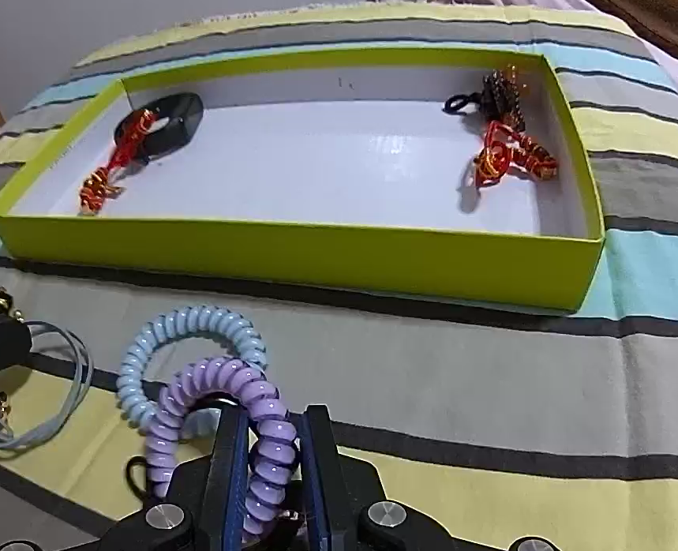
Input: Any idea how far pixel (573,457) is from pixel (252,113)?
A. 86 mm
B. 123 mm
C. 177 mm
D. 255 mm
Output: D
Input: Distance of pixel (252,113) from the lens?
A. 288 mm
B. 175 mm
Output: A
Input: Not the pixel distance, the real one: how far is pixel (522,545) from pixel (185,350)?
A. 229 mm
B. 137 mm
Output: B
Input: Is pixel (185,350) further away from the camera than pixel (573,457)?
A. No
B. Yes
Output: B
